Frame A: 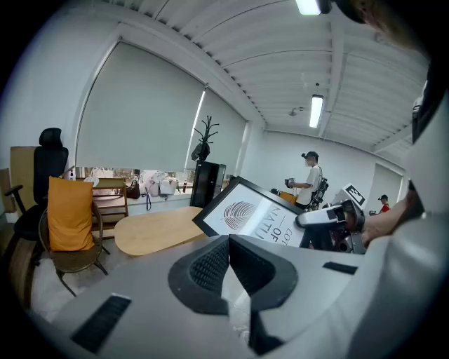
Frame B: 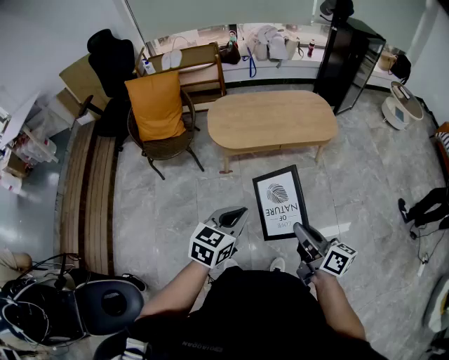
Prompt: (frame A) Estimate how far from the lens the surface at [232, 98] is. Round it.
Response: 2.1 metres or so.

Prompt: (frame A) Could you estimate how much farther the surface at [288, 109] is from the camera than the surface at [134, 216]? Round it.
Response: Roughly 1.4 metres farther from the camera.

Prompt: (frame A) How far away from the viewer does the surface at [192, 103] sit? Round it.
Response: About 1.6 metres from the camera.

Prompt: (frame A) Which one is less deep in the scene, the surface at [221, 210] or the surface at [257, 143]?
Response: Looks like the surface at [221, 210].

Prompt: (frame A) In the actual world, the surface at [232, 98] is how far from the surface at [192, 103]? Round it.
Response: Straight line: 1.0 metres.

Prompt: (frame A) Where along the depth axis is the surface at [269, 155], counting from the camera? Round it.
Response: About 3.6 metres from the camera.

